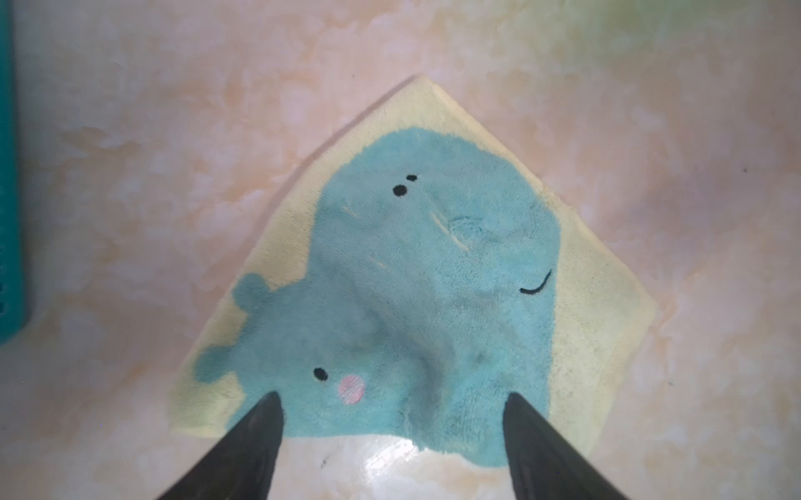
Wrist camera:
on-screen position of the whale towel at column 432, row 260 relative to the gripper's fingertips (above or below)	above
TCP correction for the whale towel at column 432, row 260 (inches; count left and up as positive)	[-0.9, 0.6]
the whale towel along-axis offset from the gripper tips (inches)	2.8
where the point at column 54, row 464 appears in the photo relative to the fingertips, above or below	below
